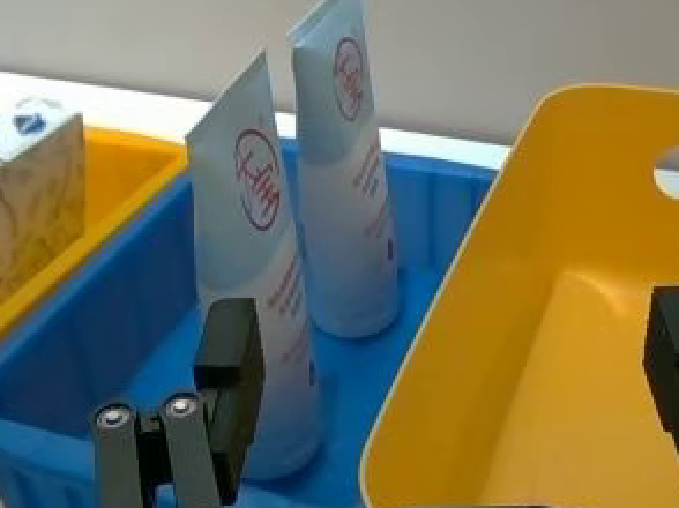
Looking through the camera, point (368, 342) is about 46 centimeters away.
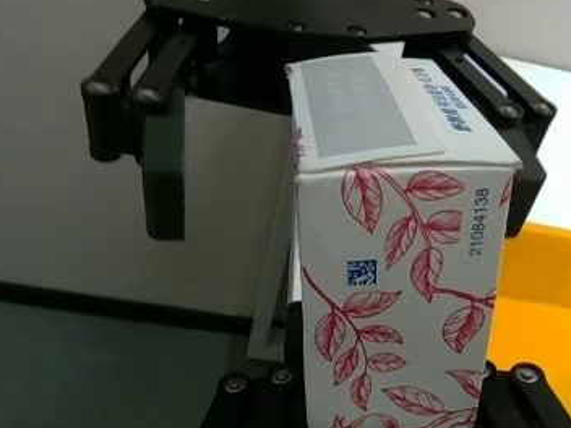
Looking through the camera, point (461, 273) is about 11 centimeters away.
